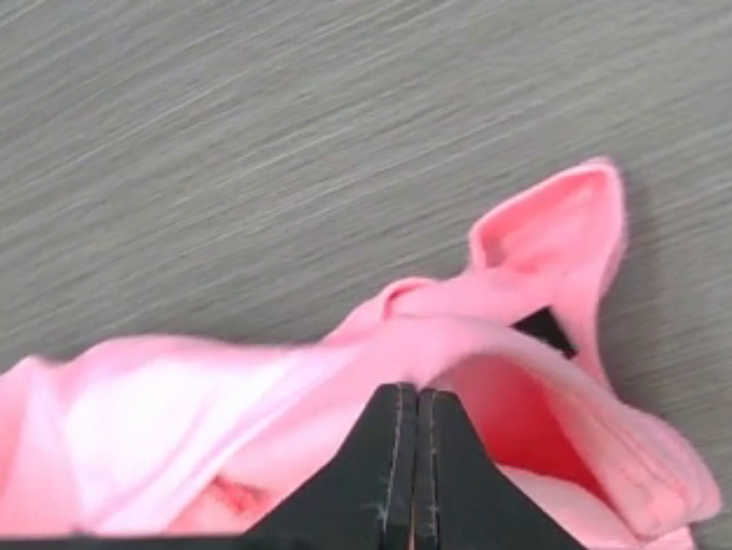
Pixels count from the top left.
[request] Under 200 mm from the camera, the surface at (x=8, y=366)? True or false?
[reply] False.
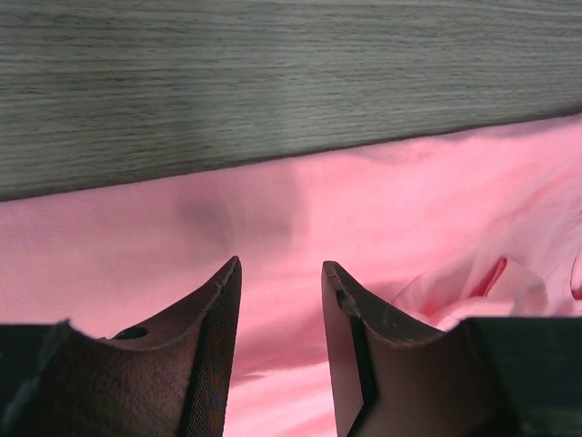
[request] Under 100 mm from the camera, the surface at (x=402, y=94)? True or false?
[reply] False.
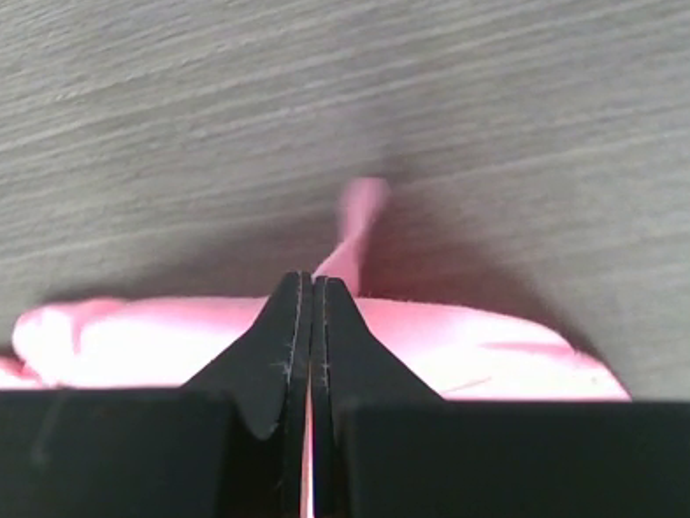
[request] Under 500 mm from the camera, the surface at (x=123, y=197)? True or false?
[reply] True.
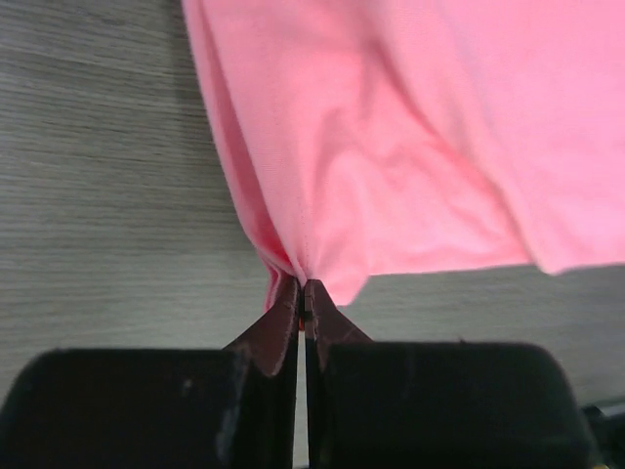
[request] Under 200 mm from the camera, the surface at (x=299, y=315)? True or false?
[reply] True.
